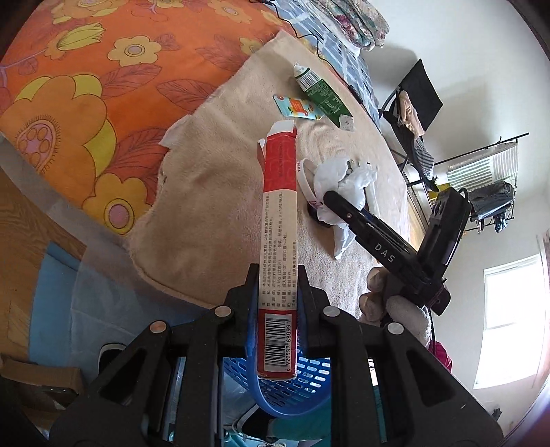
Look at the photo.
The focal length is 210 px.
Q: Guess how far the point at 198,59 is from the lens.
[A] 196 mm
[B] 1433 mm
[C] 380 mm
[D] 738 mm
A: [A]
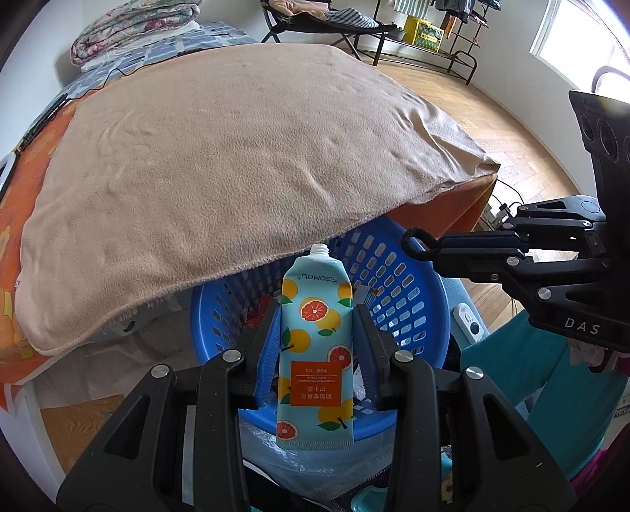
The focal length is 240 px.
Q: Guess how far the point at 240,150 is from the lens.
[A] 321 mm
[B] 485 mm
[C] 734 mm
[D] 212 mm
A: [D]
